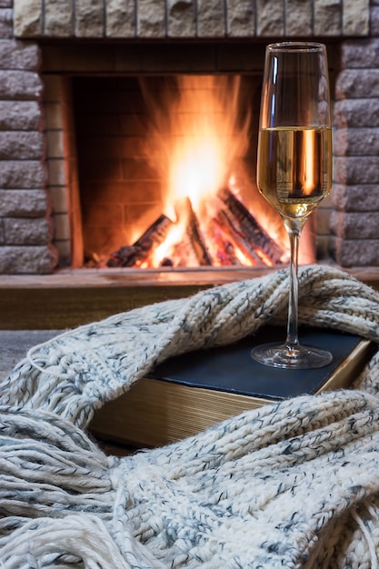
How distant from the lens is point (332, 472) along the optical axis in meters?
0.54

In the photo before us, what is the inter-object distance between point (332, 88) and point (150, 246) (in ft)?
2.45

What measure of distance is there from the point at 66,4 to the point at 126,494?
1.73 meters

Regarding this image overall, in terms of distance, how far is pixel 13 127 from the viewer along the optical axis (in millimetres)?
2070

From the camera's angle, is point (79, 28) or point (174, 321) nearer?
point (174, 321)

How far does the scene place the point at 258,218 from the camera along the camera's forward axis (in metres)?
2.44

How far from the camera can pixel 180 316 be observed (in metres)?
0.73

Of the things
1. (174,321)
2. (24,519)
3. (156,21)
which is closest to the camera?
(24,519)

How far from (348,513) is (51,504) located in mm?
218

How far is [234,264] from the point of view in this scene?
7.59ft

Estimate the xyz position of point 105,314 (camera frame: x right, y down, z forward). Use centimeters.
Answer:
(-23, 8, 197)

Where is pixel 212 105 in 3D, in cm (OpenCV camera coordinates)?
(7, -59, 236)

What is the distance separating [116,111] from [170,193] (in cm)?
32

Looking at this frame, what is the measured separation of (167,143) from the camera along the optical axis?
7.82 ft

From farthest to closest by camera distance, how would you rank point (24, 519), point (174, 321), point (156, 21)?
1. point (156, 21)
2. point (174, 321)
3. point (24, 519)

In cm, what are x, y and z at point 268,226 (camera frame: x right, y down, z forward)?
(27, -20, 244)

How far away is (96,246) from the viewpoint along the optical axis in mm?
2439

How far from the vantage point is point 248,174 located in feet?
7.97

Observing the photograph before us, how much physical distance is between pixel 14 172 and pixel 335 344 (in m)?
1.53

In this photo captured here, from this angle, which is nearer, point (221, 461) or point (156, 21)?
point (221, 461)

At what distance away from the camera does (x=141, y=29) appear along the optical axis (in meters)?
1.98

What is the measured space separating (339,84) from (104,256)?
0.94 meters

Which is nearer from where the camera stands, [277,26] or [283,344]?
[283,344]
